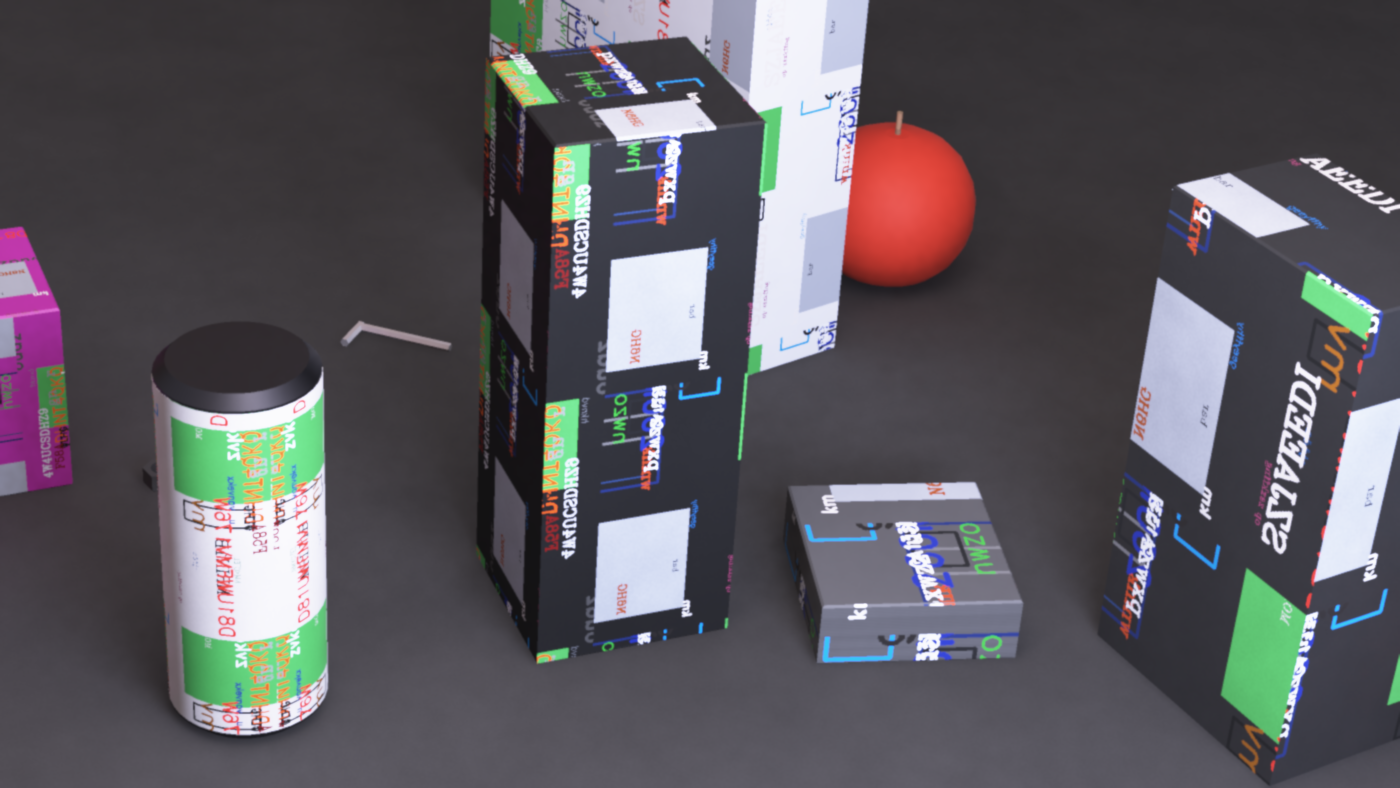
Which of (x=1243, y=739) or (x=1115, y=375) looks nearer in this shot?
(x=1243, y=739)

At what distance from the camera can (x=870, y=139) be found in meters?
1.15

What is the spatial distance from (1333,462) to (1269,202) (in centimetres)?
9.0

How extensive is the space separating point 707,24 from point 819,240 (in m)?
0.11

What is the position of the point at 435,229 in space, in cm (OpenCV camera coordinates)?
(-12.0, -7.5, 119.7)

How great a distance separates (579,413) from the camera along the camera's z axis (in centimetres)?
87.5

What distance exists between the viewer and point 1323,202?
2.819ft

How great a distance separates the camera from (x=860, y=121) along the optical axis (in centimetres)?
132.4

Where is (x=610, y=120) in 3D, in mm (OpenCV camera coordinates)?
(-28, -87, 838)

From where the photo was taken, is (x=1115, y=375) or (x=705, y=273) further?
(x=1115, y=375)

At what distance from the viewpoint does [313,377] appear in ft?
2.71

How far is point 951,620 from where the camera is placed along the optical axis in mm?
930

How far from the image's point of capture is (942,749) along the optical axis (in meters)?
0.90

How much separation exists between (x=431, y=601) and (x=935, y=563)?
0.596 feet

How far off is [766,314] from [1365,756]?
31.5 centimetres

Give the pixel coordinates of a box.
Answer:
(900, 573)

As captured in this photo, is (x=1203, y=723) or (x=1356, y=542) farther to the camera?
(x=1203, y=723)

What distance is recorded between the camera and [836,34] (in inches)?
41.02
